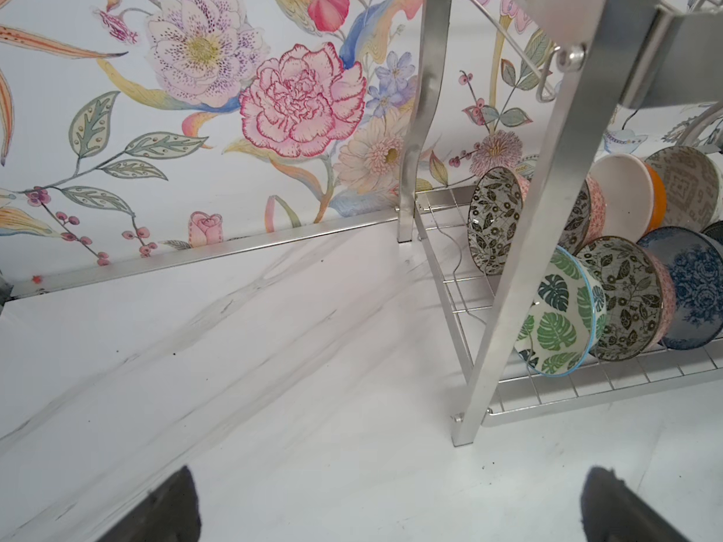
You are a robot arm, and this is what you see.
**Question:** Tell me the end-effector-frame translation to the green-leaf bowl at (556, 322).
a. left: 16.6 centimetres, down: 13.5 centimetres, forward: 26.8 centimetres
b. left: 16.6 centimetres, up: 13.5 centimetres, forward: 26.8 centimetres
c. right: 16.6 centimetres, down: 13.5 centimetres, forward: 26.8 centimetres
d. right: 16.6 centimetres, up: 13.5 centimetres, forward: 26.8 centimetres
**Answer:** c

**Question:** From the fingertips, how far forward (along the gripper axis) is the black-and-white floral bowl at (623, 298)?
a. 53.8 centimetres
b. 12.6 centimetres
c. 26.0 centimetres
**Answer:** c

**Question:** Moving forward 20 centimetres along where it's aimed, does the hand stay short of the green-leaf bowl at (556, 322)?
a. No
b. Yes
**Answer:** b

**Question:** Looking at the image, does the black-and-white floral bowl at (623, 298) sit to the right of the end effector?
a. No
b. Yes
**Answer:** b

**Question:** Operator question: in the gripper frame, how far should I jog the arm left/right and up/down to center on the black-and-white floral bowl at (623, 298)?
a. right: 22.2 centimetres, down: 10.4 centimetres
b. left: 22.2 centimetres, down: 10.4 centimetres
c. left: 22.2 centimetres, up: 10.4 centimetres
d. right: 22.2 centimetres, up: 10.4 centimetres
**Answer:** a

